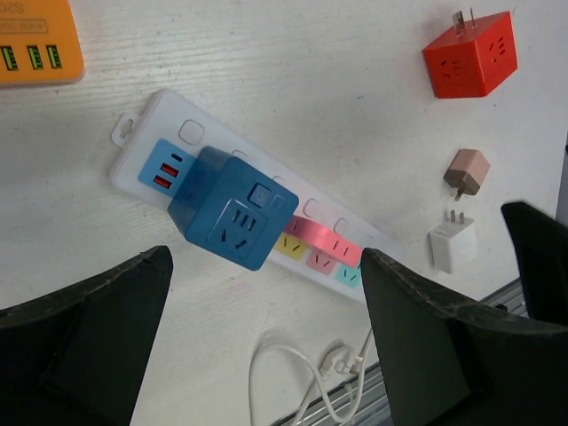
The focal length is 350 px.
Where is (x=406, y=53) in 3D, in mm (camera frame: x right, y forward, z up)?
(135, 360, 169)

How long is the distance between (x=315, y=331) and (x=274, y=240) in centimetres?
20.7

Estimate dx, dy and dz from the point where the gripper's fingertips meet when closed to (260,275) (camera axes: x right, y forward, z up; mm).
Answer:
(-11, 196, -42)

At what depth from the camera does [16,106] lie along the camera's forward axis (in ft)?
0.73

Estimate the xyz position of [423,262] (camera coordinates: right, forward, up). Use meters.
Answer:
(0.194, 0.460, -0.061)

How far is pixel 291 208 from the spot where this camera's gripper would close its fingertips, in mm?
88

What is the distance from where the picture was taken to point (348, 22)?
32.0cm

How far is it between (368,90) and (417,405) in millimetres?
319

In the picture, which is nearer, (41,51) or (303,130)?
(41,51)

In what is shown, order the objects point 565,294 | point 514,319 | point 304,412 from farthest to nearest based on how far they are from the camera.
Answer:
point 304,412 → point 565,294 → point 514,319

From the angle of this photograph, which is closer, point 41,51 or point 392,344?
point 392,344

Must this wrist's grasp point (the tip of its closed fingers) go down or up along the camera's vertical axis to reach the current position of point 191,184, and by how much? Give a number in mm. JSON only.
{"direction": "up", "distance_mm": 39}

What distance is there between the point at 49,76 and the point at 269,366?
12.99 inches

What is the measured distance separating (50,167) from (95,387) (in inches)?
7.98

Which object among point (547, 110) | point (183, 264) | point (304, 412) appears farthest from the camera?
point (547, 110)

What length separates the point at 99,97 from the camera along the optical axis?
244 mm

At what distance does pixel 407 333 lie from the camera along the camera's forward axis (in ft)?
0.32

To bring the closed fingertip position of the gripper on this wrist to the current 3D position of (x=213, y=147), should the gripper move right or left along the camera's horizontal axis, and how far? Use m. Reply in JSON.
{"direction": "left", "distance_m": 0.040}

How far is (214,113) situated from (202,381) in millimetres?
257

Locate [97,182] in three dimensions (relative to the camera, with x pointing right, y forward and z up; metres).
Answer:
(-0.134, 0.257, 0.025)

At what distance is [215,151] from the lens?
233mm

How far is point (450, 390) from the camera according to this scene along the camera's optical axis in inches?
2.86

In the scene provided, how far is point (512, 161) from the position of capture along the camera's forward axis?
19.55 inches

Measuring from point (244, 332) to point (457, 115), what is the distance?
0.35 meters

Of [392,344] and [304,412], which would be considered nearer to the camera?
[392,344]

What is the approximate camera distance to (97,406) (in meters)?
0.09

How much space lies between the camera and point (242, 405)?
0.38 m
